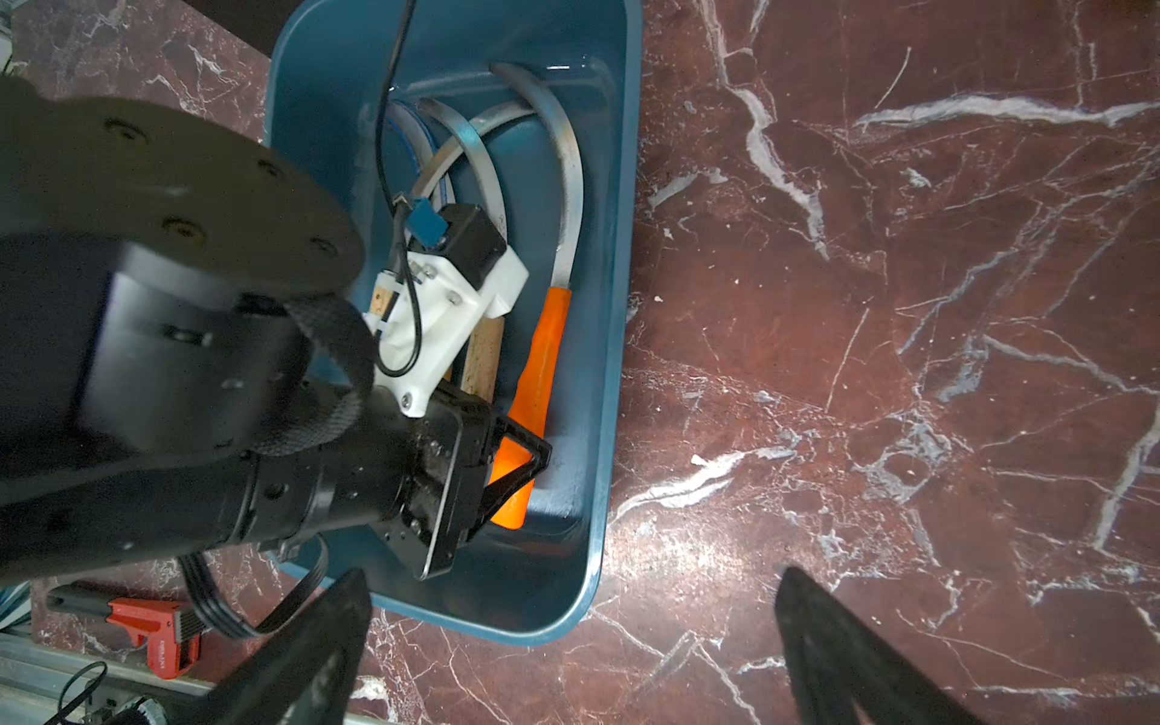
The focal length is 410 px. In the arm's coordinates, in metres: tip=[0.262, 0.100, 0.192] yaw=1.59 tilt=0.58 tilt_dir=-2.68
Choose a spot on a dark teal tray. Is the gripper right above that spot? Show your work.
Dark teal tray: at (611, 376)
Where the gripper would land: (647, 455)
Offset right in the image ≈ -0.010 m
Offset up in the image ≈ 0.049 m
Image right, in the arm's axes = (cos(yaw), sin(yaw)) = (cos(1.59), sin(1.59)) = (-0.019, 1.000)
Image up, in the arm's axes = (-sin(yaw), cos(yaw)) = (-1.000, -0.019)
Move = offset right × image right + offset up × image up = -0.010 × (-0.019, 1.000) + 0.049 × (-1.000, -0.019) = (-0.049, -0.011) m
Target = tip + move = (0.262, 0.100) + (-0.049, -0.011) = (0.213, 0.089) m
Distance to move = √((-0.049)² + (-0.011)²) = 0.050 m
Lined up (within 0.02 m)? 0.050 ≥ 0.02, so no
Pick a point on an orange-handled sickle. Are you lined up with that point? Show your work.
Orange-handled sickle: at (542, 364)
Where the gripper would land: (647, 455)
Offset right in the image ≈ -0.063 m
Offset up in the image ≈ 0.056 m
Image right, in the arm's axes = (cos(yaw), sin(yaw)) = (cos(1.59), sin(1.59)) = (-0.019, 1.000)
Image up, in the arm's axes = (-sin(yaw), cos(yaw)) = (-1.000, -0.019)
Move = offset right × image right + offset up × image up = -0.063 × (-0.019, 1.000) + 0.056 × (-1.000, -0.019) = (-0.055, -0.064) m
Target = tip + move = (0.262, 0.100) + (-0.055, -0.064) = (0.207, 0.036) m
Distance to move = √((-0.055)² + (-0.064)²) = 0.084 m
Lined up (within 0.02 m)? 0.084 ≥ 0.02, so no
